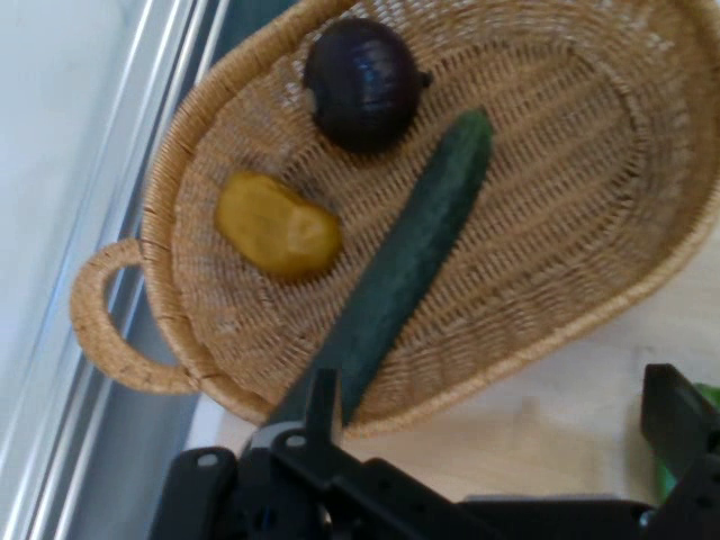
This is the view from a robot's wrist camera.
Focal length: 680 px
The distance from the camera to pixel (482, 87) is 45.6cm.
Straight-line distance, the dark purple onion located at (363, 81) to the yellow vegetable located at (278, 226): 10.4cm.
The depth of the dark purple onion located at (363, 81) is 40.8cm.
A straight line from the long cucumber located at (411, 259) to pixel (422, 432) would be 11.9cm long.
